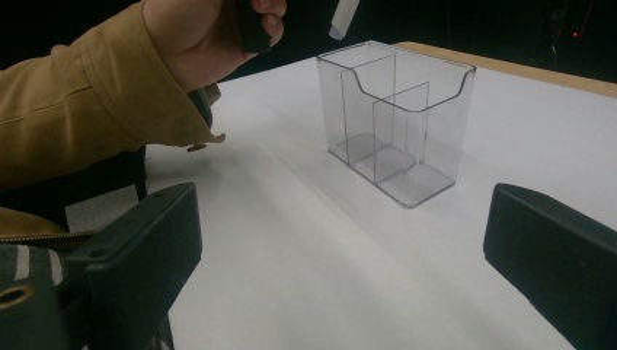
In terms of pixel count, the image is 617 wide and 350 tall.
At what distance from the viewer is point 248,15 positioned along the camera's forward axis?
24.7 centimetres

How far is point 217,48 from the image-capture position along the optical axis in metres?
0.27

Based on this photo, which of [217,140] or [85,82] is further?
[217,140]

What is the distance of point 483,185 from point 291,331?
0.662 ft

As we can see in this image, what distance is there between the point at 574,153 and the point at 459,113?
0.515ft

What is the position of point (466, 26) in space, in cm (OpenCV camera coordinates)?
(85.3, -79.5, 169.3)

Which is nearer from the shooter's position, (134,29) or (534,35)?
(134,29)

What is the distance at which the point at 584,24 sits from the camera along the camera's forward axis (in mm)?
1663

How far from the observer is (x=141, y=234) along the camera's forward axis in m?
0.06

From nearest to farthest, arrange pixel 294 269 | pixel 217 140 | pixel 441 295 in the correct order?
pixel 441 295
pixel 294 269
pixel 217 140

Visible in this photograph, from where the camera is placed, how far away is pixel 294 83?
21.48 inches

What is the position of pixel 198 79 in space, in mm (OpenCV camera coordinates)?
(-97, -84, 280)

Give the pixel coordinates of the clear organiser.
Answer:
(396,115)

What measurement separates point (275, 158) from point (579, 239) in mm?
301

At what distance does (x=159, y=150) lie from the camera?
39.1 cm

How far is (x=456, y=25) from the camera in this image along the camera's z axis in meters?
1.68

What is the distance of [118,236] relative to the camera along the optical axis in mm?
60

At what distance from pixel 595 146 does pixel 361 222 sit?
0.804 feet
